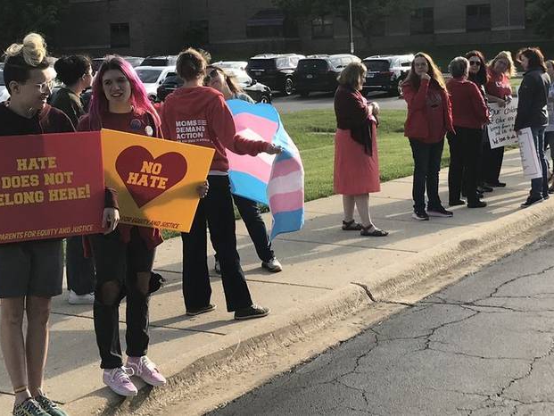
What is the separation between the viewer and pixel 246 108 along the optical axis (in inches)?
293

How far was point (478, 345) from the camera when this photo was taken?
226 inches

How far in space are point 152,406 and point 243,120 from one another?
10.6ft

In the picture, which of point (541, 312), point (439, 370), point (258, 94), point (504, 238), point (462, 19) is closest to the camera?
point (439, 370)

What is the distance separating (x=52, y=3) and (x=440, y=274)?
61987 mm

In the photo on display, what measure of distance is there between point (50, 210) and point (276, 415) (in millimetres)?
1641

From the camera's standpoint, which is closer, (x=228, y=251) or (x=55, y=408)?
(x=55, y=408)

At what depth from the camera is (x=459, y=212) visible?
1042 centimetres

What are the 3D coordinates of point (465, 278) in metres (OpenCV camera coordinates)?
(1.70, 0.63, 7.74)

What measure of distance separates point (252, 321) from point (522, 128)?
5.96 m

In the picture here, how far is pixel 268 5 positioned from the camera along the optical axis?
68455 millimetres

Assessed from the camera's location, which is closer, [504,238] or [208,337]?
[208,337]

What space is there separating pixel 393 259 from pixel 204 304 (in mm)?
2248

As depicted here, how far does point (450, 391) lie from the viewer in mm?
4904

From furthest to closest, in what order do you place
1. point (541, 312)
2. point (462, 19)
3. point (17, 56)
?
1. point (462, 19)
2. point (541, 312)
3. point (17, 56)

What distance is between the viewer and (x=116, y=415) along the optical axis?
4646 mm

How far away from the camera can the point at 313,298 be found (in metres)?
6.67

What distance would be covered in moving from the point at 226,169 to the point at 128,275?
146 cm

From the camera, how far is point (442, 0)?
212 feet

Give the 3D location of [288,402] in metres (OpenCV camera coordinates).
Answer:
(0.07, 1.10, 4.88)

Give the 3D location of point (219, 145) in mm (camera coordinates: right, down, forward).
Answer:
(-409, -437, 6065)

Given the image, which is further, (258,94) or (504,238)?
(258,94)

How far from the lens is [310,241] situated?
895 cm
